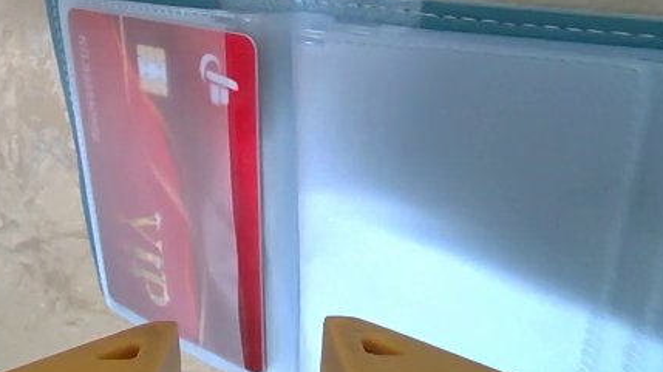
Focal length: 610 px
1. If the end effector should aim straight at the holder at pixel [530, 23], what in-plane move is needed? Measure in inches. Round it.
Right by 2 inches, up by 2 inches.
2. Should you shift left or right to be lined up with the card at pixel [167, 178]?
Left.
